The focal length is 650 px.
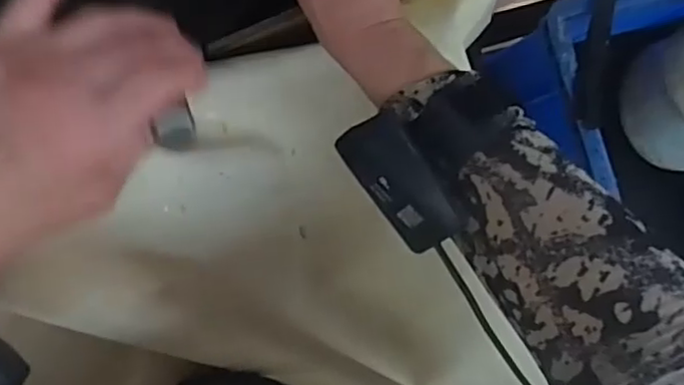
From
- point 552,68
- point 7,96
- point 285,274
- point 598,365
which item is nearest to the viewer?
point 7,96

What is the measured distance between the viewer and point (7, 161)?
0.258 meters

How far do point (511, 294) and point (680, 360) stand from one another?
8.0cm

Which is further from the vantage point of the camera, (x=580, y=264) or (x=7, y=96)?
(x=580, y=264)

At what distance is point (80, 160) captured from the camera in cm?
26.8

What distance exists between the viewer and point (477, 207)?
1.087 feet

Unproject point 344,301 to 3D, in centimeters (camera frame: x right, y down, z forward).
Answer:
(0.0, 7.0, 41.7)

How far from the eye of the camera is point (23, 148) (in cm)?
25.7

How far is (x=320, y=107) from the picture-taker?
42.3 cm

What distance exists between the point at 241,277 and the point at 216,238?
0.098 ft

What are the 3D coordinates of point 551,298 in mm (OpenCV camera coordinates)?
(98, 50, 313)

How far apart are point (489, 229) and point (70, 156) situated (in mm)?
201

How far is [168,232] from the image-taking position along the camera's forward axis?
401 millimetres

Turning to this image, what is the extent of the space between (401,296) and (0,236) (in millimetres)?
238

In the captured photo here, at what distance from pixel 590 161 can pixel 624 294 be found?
25.8cm

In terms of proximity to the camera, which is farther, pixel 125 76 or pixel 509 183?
pixel 509 183

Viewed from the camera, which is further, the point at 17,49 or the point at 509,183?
the point at 509,183

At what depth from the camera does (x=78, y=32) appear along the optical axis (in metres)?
0.284

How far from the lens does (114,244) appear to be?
38.7cm

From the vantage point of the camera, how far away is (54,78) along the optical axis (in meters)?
0.264

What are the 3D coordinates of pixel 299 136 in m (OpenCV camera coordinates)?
(-0.029, -0.037, 0.424)

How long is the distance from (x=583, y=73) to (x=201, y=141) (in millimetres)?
313

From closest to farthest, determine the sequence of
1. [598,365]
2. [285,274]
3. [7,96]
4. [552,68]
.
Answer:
[7,96], [598,365], [285,274], [552,68]
